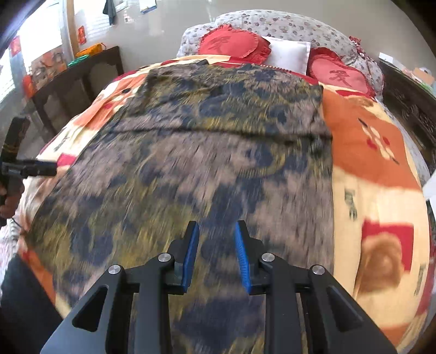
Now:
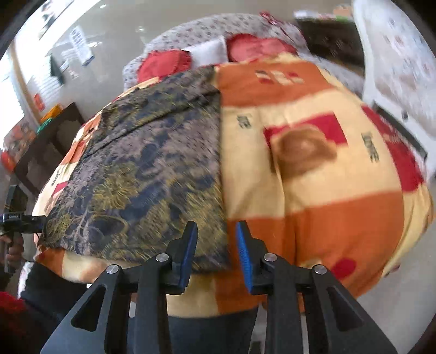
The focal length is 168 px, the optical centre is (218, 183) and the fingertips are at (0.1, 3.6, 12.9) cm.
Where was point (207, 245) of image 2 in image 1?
out of view
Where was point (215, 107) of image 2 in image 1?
[329, 167]
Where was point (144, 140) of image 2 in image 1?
[216, 168]
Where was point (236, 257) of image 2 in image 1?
out of view
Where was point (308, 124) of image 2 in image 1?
[394, 233]
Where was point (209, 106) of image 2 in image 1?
[322, 159]
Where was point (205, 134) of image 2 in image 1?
[318, 217]
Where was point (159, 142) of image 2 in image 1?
[247, 194]
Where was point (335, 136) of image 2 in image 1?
[406, 259]
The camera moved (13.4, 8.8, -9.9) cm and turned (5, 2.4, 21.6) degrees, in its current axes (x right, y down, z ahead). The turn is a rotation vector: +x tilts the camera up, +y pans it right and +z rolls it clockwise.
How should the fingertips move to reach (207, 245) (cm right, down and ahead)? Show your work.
In image 1: out of view, so can't triangulate
Depth by eye ≈ 13.5 cm
Right of the camera ≈ -0.9 cm
Down from the camera ≈ 5.3 cm
Offset = (right, down, depth) − fingertips = (-0.9, 5.3, 13.5) − (0.1, 3.6, 12.9) = (-1.0, 1.7, 0.6) cm
If I closed now, would that point be between the fingertips? maybe
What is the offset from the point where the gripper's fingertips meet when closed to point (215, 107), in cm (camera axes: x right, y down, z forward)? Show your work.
In image 1: (329, 167)
Lens distortion: too large to triangulate
Depth by eye ≈ 30.0 cm
Right of the camera ≈ -0.5 cm
Down from the camera ≈ -14.5 cm
Offset = (right, down, depth) − fingertips = (-0.5, -14.5, 30.0) − (0.1, 3.6, 12.9) = (-0.6, -18.1, 17.1) cm
If I closed now, would that point be between the fingertips? no
